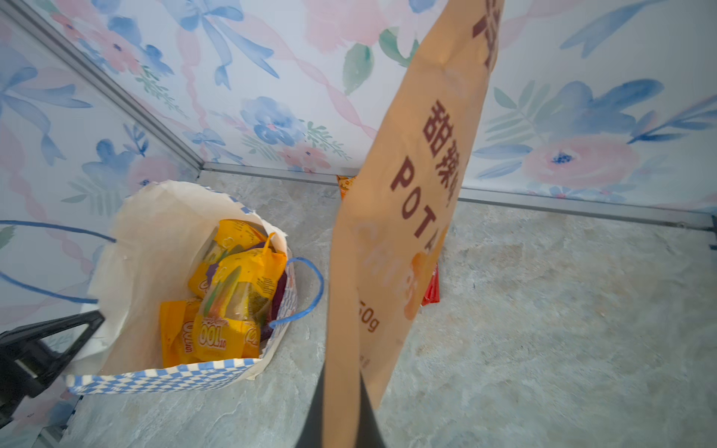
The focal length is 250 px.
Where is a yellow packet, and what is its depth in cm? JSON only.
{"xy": [235, 307], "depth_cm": 35.4}
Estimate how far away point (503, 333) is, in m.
0.414
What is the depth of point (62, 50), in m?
0.528
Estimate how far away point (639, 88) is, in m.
0.314
